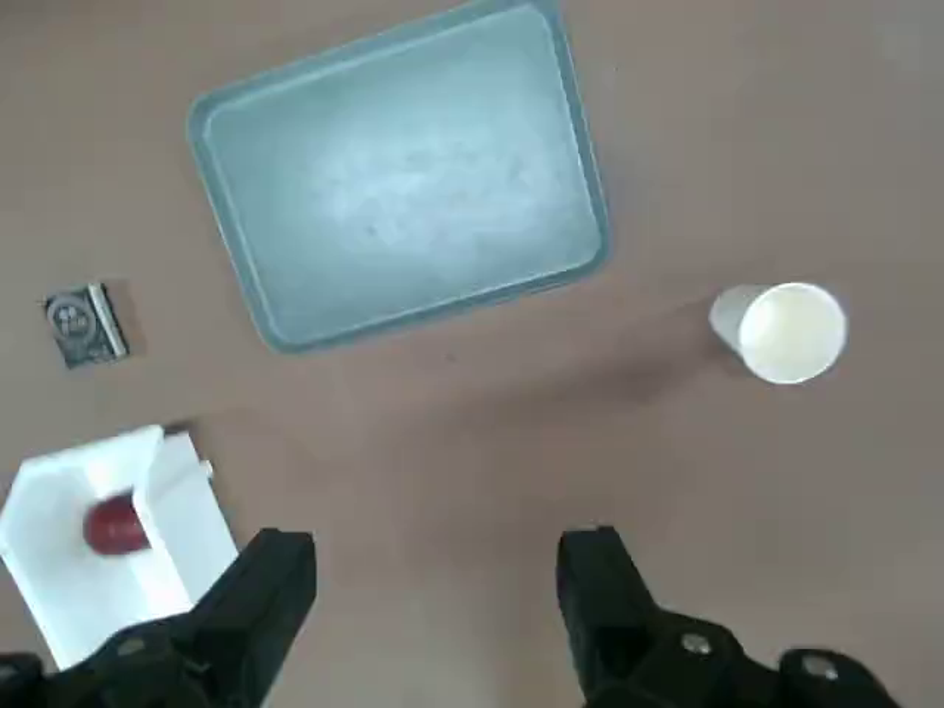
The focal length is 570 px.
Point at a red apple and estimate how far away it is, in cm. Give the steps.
Location: (114, 527)
Opposite edges: (103, 502), (121, 554)
Apparent size = √((121 − 103)² + (554 − 502)²) = 55 px
True size ≈ 5.4 cm
Distance from the camera = focal length × true size ÷ apparent size = 570 × 5.4 ÷ 55 = 56.0 cm
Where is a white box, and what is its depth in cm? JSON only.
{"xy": [89, 575], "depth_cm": 58.5}
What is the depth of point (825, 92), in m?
0.49
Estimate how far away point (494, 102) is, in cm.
50.7
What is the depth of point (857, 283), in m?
0.52
